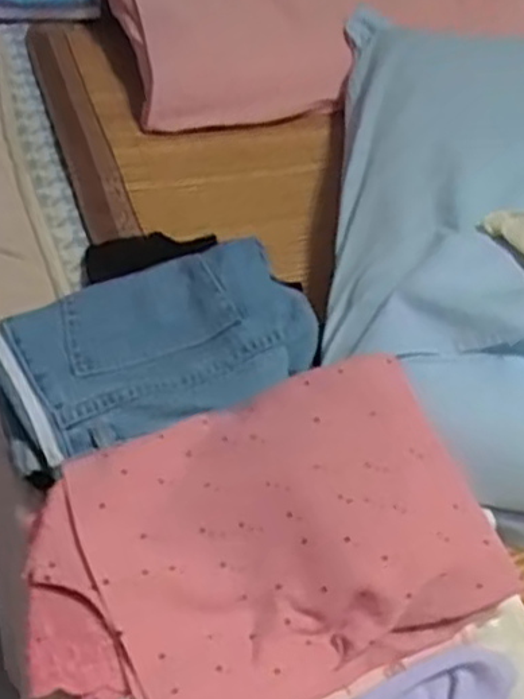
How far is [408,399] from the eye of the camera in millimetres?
537

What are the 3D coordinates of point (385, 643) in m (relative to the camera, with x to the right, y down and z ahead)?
(0.072, 0.170, 0.500)

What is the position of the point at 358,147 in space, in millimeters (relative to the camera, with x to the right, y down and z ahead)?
(101, -211, 866)

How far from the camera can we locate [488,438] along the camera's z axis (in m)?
0.600

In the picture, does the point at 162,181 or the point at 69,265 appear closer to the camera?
the point at 69,265

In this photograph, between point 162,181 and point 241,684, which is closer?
point 241,684

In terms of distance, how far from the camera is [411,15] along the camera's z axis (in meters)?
1.052

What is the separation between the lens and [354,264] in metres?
0.720

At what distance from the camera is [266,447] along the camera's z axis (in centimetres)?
53.3

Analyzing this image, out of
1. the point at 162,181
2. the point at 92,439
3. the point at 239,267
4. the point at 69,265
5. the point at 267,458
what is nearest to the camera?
the point at 267,458

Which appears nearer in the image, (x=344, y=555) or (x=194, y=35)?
(x=344, y=555)

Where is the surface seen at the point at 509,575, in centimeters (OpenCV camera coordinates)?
(14.6, 13.3, 50.6)

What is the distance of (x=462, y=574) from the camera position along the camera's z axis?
49.6 centimetres

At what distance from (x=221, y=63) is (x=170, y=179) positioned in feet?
0.549

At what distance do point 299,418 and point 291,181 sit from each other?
1.540 feet

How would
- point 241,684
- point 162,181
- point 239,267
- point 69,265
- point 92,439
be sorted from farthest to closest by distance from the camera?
point 162,181, point 69,265, point 239,267, point 92,439, point 241,684

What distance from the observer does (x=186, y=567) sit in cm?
50.6

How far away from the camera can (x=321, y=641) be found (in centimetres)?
48.9

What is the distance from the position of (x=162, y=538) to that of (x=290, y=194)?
51.4cm

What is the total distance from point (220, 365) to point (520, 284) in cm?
24.3

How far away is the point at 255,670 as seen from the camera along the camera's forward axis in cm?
47.1

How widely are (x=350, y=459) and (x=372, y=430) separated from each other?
0.96 inches

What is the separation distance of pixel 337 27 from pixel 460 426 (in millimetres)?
626
